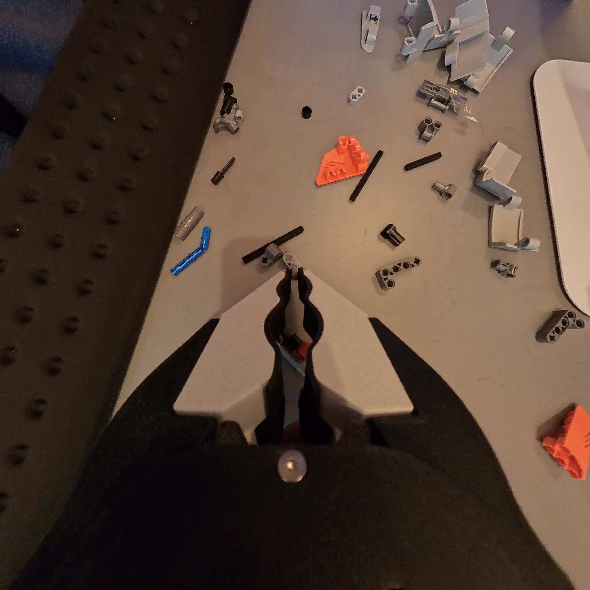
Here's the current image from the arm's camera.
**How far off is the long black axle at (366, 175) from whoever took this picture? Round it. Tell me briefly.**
18 cm, roughly.

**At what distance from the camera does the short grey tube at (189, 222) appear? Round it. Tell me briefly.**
About 16 cm from the camera.

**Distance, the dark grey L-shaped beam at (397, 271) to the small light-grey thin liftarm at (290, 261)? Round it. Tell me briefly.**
Close to 7 cm.

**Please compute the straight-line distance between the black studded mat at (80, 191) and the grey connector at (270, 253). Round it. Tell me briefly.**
My estimate is 12 cm.

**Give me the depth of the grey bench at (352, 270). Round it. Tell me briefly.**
Roughly 17 cm from the viewpoint.

